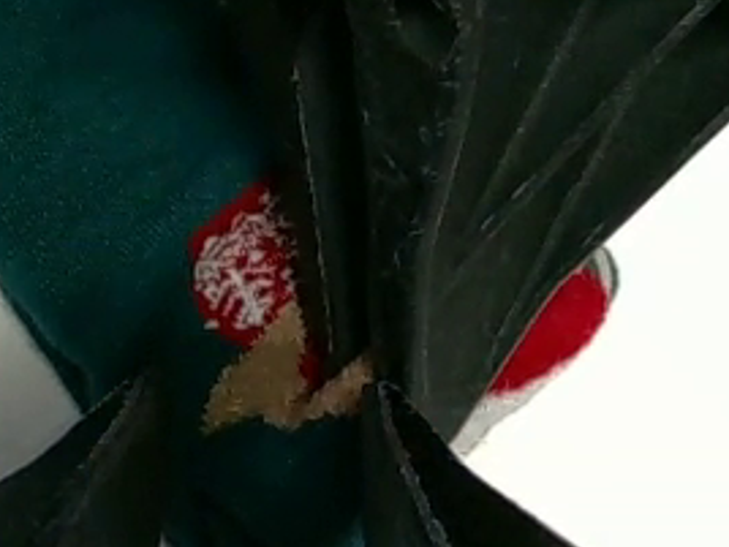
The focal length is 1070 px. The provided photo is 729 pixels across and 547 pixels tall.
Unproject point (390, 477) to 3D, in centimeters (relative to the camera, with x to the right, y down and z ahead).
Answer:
(0.3, 2.1, 11.3)

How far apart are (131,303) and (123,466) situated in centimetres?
4.1

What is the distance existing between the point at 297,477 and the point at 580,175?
0.059 m

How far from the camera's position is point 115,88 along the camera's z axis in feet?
0.508

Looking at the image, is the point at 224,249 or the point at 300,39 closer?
the point at 300,39

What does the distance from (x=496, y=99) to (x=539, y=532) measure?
0.053 metres

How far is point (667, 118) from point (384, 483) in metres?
0.068

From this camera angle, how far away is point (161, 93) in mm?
159

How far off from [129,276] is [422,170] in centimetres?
5.2

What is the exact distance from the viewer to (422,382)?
0.479 feet

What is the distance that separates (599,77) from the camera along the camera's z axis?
131 millimetres

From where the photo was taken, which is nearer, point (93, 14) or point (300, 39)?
point (300, 39)

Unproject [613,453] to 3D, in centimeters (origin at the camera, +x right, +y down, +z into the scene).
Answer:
(5.0, 3.6, 21.8)

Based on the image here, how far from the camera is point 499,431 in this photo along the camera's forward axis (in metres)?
0.200

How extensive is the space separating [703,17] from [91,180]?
0.282 ft

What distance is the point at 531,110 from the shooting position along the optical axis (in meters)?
0.132

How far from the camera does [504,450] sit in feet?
0.657

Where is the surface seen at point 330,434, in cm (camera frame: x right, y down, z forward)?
(-0.5, 2.4, 15.9)

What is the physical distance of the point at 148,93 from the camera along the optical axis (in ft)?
0.517

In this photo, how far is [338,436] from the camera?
15.9 cm
